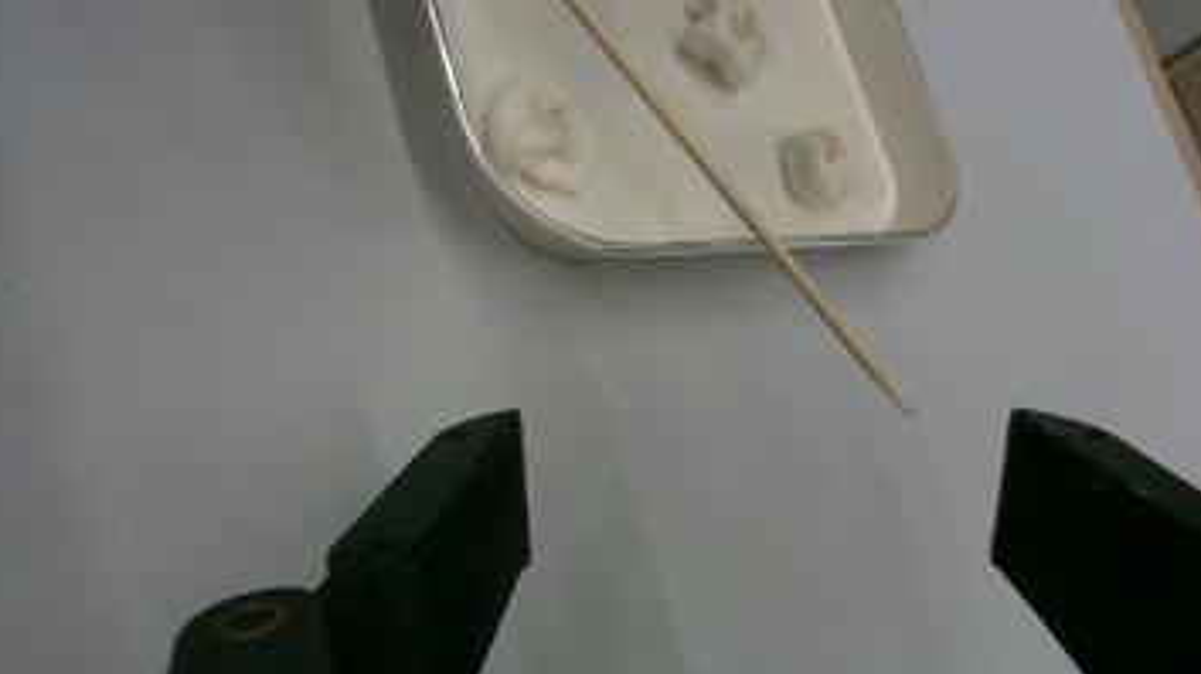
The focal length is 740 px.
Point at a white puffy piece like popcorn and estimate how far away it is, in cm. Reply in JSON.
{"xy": [539, 131], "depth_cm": 15.2}
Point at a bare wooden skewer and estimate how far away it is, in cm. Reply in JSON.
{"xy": [699, 151], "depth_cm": 17.0}
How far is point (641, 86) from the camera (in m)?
0.17
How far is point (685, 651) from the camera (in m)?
0.15
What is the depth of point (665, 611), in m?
0.15
